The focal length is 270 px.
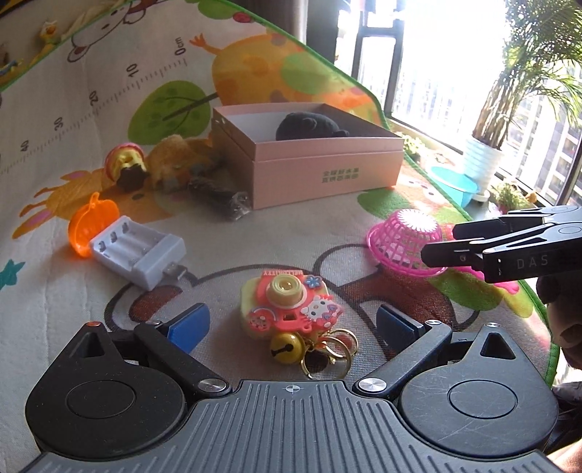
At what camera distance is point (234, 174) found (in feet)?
0.975

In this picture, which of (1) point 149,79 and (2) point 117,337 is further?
(1) point 149,79

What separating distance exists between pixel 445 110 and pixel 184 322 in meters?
2.763

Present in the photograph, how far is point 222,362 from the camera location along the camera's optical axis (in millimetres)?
142

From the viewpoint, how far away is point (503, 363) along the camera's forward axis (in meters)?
0.056

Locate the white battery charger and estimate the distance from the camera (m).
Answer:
(138, 251), 0.195 m

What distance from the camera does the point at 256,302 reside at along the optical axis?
14.3 centimetres

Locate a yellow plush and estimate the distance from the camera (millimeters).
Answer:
(178, 161), 299 millimeters

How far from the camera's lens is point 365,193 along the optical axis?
0.316 meters

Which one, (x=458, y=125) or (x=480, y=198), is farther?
(x=458, y=125)

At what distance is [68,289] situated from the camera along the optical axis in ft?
0.521

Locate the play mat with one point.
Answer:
[55,290]

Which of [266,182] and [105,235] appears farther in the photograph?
[266,182]

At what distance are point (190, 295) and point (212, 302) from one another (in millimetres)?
18

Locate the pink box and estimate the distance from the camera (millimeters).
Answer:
(327, 169), 275 millimeters

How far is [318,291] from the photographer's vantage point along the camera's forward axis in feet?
0.504

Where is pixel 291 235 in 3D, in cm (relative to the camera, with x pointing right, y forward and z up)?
(0.0, 24.1, 0.4)

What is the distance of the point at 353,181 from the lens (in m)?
0.302

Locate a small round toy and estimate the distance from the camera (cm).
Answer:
[125,167], 25.9 cm

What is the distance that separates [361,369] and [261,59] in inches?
21.46

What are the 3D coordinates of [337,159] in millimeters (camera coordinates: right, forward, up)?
(46, 272, 84)

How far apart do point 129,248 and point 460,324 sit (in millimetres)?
268
